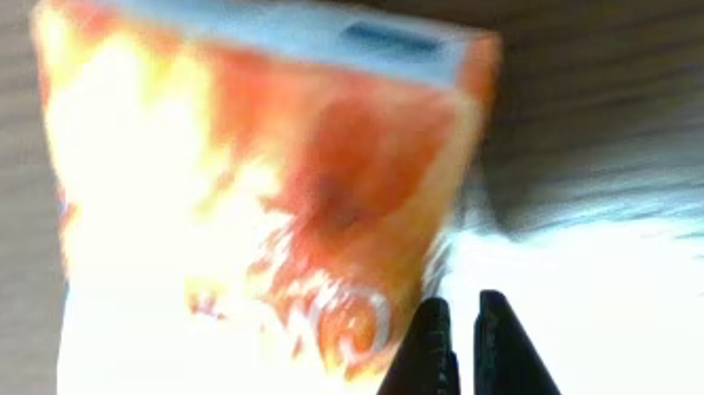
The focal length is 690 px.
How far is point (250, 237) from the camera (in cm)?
9.0
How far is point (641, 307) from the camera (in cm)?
10.9
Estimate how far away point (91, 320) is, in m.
0.102
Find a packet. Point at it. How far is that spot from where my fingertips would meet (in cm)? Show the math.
Where the fingertips would meet: at (446, 354), depth ≈ 9.5 cm
Packet: at (265, 117), depth ≈ 8.5 cm
Ahead = object depth - fingertip depth = 8.5 - 9.5 = -1.0 cm
Right of the fingertips ≈ -2.2 cm
Down from the fingertips ≈ -3.3 cm
Straight-line distance = sqrt(ahead^2 + right^2 + down^2) = sqrt((-1.0)^2 + (-2.2)^2 + (-3.3)^2) = 4.1 cm
